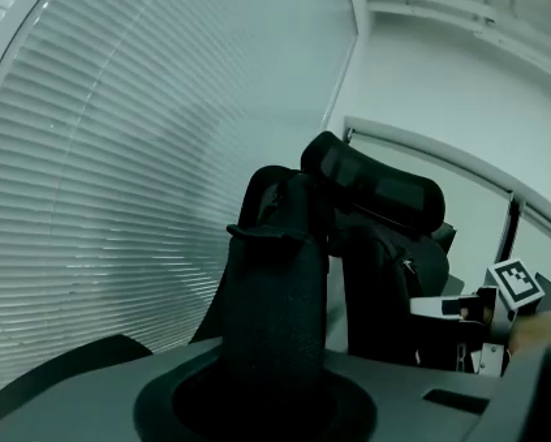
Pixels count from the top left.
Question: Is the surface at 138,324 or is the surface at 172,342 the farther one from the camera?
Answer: The surface at 172,342 is further.

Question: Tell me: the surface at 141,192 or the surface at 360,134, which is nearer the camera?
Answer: The surface at 141,192, it seems.

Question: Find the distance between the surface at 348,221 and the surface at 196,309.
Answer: The distance is about 0.636 m.

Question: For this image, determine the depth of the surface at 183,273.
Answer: The depth is 0.563 m.

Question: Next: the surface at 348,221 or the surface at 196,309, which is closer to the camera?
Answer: The surface at 348,221, I think.

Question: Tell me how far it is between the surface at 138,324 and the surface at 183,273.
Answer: Somewhere around 0.214 m.

